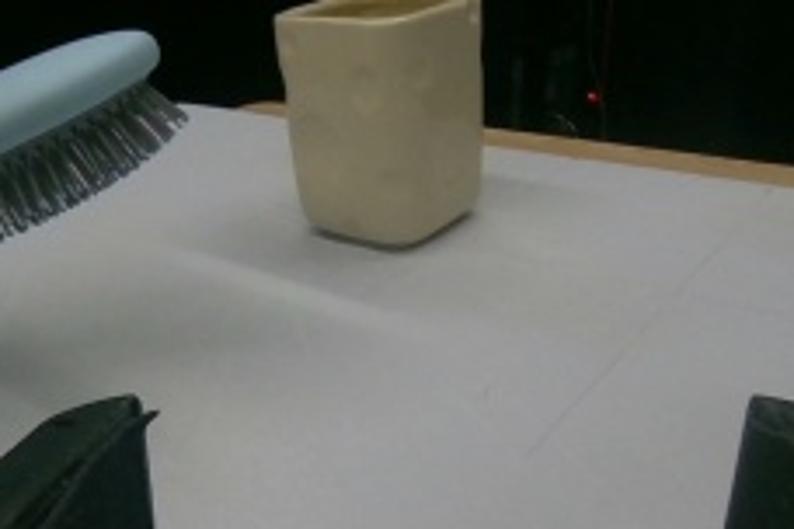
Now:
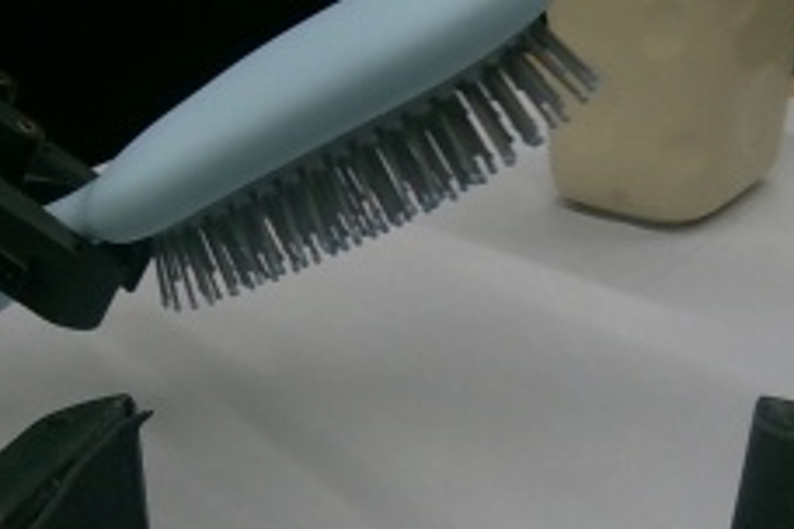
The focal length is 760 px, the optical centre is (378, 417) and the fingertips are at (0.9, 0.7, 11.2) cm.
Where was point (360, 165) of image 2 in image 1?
[32, 169]
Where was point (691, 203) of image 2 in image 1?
[405, 228]
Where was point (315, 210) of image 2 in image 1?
[5, 200]
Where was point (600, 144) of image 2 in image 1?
[330, 180]
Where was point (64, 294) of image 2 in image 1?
out of view
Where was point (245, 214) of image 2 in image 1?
out of view
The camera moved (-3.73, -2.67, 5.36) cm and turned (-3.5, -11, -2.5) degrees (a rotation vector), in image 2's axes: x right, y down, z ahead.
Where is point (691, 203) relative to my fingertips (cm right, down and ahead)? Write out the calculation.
Match in image 1: (405, 228)
Lens distortion: small
With the camera's turn undone = (405, 228) rotated by (3.5, 11, 2.5) degrees = (566, 177)
Shift in x = 566 − 691 = -125 px
Pixels from centre = 566 − 378 = 188 px
Depth = (focal length × move right − pixels from centre × move ahead) / shift = (760 × (-3.73) − 188 × 5.36) / (-125) = (-2834.8 − 1007.68) / (-125) = -3842.48 / (-125) = 30.7 cm
Right of the camera = (x − centre x) × depth / focal length = (691 − 378) × 30.7 / 760 = 12.6 cm
Down from the camera = (y − centre y) × depth / focal length = (203 − 417) × 30.7 / 760 = -8.6 cm
From the fingertips = (right, down, depth) − fingertips = (12.6, -8.6, 30.7) − (0.9, 0.7, 11.2) = (11.7, -9.3, 19.5) cm
Would closing now pinch that exact spot? no
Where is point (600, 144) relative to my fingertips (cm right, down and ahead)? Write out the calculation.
Match in image 1: (330, 180)
Lens distortion: small
With the camera's turn undone = (330, 180) rotated by (3.5, 11, 2.5) degrees = (489, 127)
Shift in x = 489 − 600 = -111 px
Pixels from centre = 489 − 378 = 111 px
Depth = (focal length × move right − pixels from centre × move ahead) / shift = (760 × (-3.73) − 111 × 5.36) / (-111) = (-2834.8 − 594.96) / (-111) = -3429.76 / (-111) = 30.9 cm
Right of the camera = (x − centre x) × depth / focal length = (600 − 378) × 30.9 / 760 = 9.0 cm
Down from the camera = (y − centre y) × depth / focal length = (144 − 417) × 30.9 / 760 = -11.1 cm
From the fingertips = (right, down, depth) − fingertips = (9.0, -11.1, 30.9) − (0.9, 0.7, 11.2) = (8.1, -11.8, 19.7) cm
Would closing now pinch that exact spot? no
